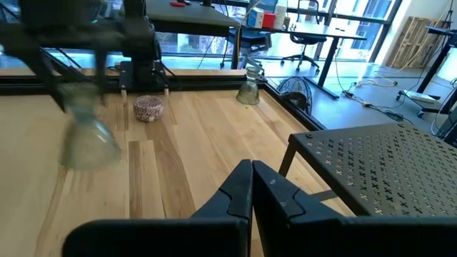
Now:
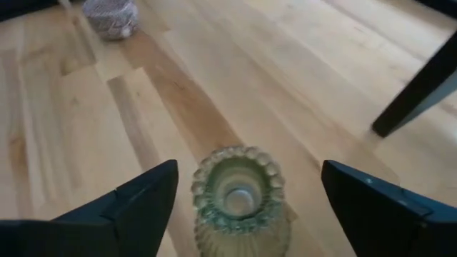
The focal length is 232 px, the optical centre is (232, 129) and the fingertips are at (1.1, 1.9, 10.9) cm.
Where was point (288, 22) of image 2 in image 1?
[247, 139]
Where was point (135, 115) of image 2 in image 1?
[137, 164]
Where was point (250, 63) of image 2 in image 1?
[216, 155]
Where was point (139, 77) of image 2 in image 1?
[148, 144]
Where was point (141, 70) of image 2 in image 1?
[151, 141]
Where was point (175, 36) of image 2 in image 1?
[178, 128]
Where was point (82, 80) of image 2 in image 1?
[115, 137]
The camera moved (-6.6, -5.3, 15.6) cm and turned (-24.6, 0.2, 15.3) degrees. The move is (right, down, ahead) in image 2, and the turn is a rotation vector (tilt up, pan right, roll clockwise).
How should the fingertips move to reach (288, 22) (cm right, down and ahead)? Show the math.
Match in image 1: (247, 139)
Lens distortion: small
Corrected for the turn = (247, 139) rotated by (24.6, -0.2, -15.3) degrees = (235, 31)
Parallax in x = 235 - 288 = -53 px
Pixels from centre = 235 - 232 = 3 px
Depth = (focal length * move right - pixels from centre * move ahead) / parallax = (232 * (-6.6) - 3 * 15.6) / (-53) = (-1531.2 - 46.8) / (-53) = -1578 / (-53) = 29.8 cm
Right of the camera: about 7.2 cm
Down from the camera: about -13.9 cm
From the fingertips = (right, down, depth) - fingertips = (7.2, -13.9, 29.8) - (1.1, 1.9, 10.9) = (6.1, -15.8, 18.9) cm
Would the fingertips close on that exact spot? no
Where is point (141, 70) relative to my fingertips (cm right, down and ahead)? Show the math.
Match in image 1: (151, 141)
Lens distortion: small
Corrected for the turn = (151, 141) rotated by (24.6, -0.2, -15.3) degrees = (138, 62)
Parallax in y = 62 - 70 = -8 px, too small to triangulate
Estimated depth: about 27.1 cm
Right of the camera: about -10.8 cm
Down from the camera: about -7.0 cm
From the fingertips = (right, down, depth) - fingertips = (-10.8, -7.0, 27.1) - (1.1, 1.9, 10.9) = (-11.9, -8.9, 16.2) cm
Would the fingertips close on that exact spot? no
